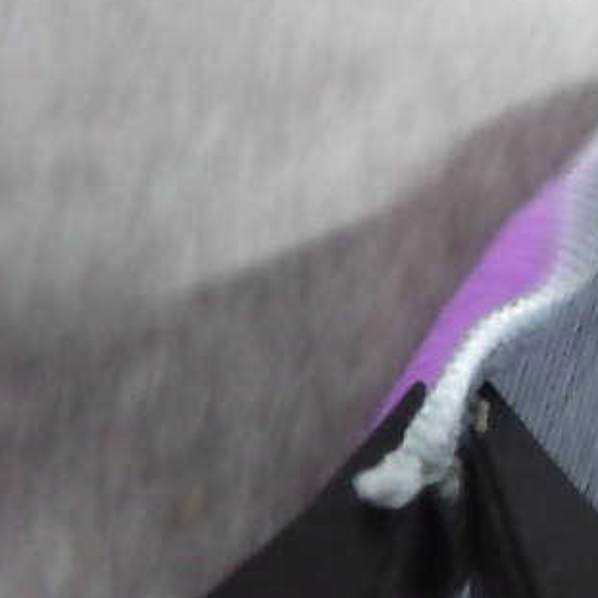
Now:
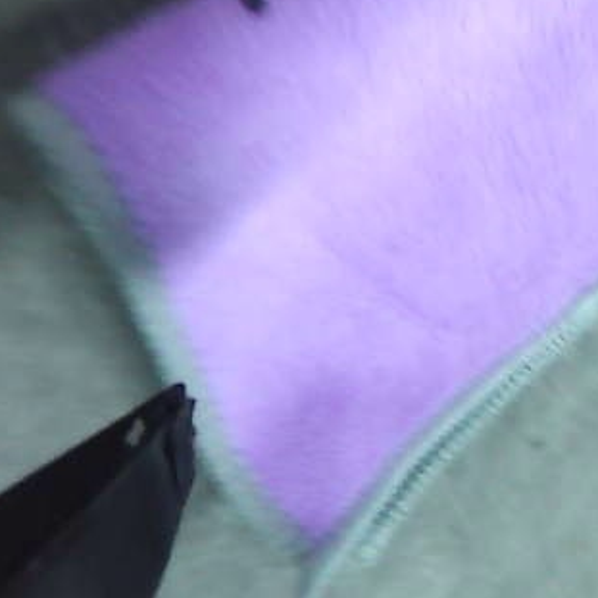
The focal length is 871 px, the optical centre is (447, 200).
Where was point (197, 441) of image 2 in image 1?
on the gripper
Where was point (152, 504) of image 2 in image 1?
on the gripper
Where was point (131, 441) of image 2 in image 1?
on the gripper
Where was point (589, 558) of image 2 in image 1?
out of view
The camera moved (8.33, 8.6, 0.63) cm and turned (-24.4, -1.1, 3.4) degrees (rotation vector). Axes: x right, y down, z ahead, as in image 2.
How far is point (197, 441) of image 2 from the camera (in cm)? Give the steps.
Same point in image 1: it moves with the camera, so can't triangulate
Depth by eye ≈ 11.9 cm
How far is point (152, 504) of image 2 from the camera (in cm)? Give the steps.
Same point in image 1: it moves with the camera, so can't triangulate
Depth by eye ≈ 10.6 cm
